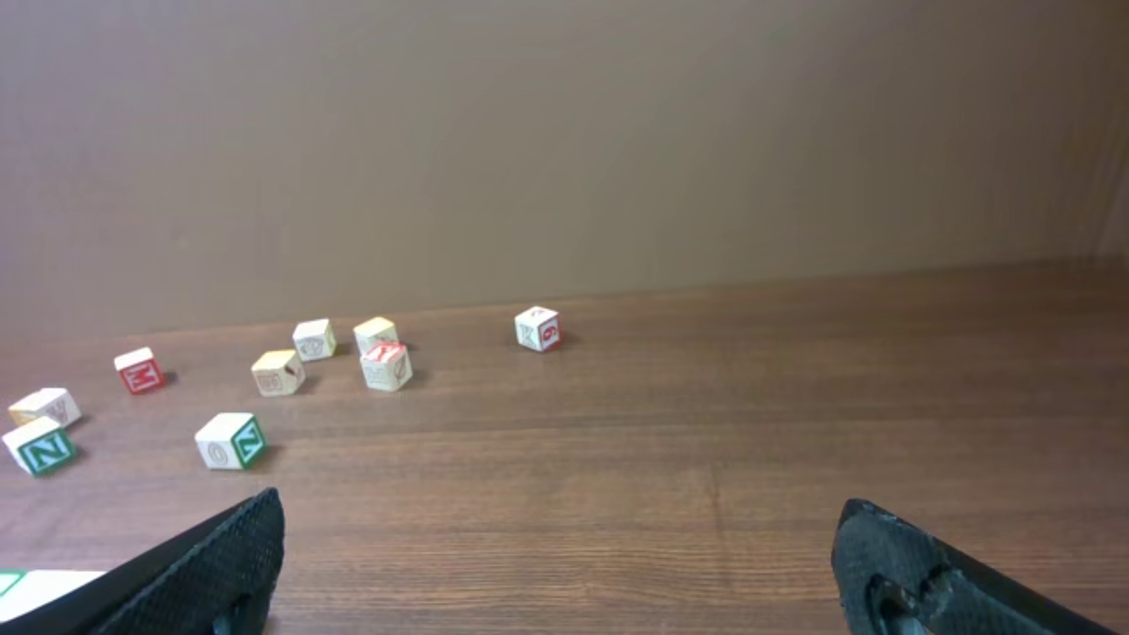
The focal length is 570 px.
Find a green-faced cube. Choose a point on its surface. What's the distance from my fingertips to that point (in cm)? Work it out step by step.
Where the fingertips would meet: pixel (557, 526), depth: about 9.5 cm
Green-faced cube: pixel (230, 440), depth: about 40.6 cm
Forward = object depth - fingertip depth = 40.6 - 9.5 = 31.1 cm
Right of the fingertips: about -23.5 cm
Down from the fingertips: about 5.4 cm
Total distance = sqrt(forward^2 + right^2 + down^2) = sqrt(31.1^2 + (-23.5)^2 + 5.4^2) = 39.4 cm
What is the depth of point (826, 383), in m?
0.437
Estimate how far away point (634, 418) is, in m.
0.423
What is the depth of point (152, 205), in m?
0.618
